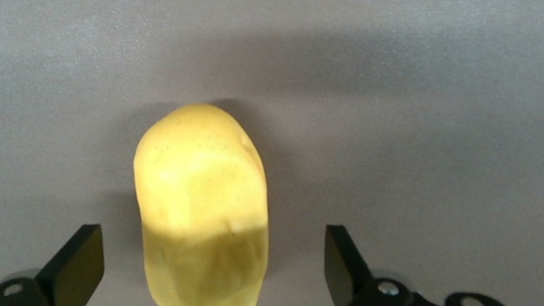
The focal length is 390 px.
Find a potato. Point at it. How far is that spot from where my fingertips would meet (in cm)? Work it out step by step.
Where the fingertips would meet: at (214, 251), depth ≈ 16.4 cm
Potato: at (199, 173), depth ≈ 13.7 cm
Forward = object depth − fingertip depth = 13.7 − 16.4 = -2.7 cm
Right of the fingertips ≈ -0.4 cm
Down from the fingertips ≈ -3.8 cm
Distance = √(forward² + right² + down²) = √((-2.7)² + (-0.4)² + (-3.8)²) = 4.7 cm
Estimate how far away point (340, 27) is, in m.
0.176
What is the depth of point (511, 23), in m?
0.177
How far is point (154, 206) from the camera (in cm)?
14.0
